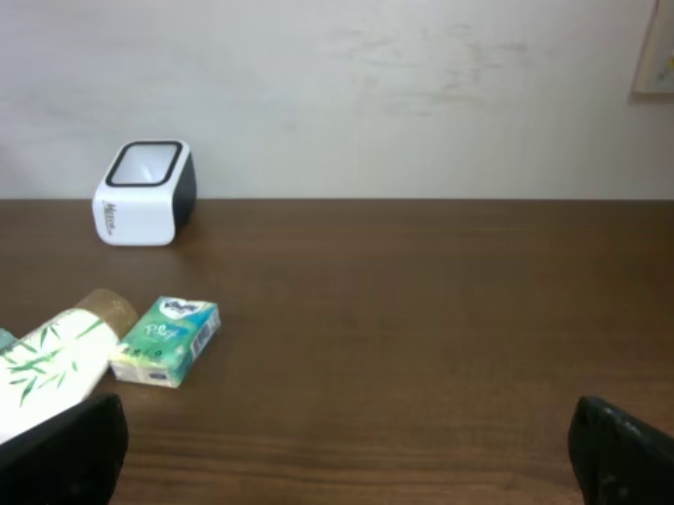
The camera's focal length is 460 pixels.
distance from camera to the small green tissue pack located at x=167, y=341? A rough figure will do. Around 333 millimeters
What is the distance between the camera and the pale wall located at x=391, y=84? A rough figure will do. Around 553 millimeters
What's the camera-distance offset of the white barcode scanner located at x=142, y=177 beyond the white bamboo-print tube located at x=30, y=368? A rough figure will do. Around 226 millimeters
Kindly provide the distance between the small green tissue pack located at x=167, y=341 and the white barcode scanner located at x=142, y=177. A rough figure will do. Around 260 millimeters
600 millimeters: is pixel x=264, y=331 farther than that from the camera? No
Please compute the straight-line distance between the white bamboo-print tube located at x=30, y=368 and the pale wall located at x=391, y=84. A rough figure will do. Around 463 millimeters
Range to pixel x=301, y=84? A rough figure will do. Around 560 millimeters
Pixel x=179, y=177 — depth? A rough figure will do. Around 522 millimeters
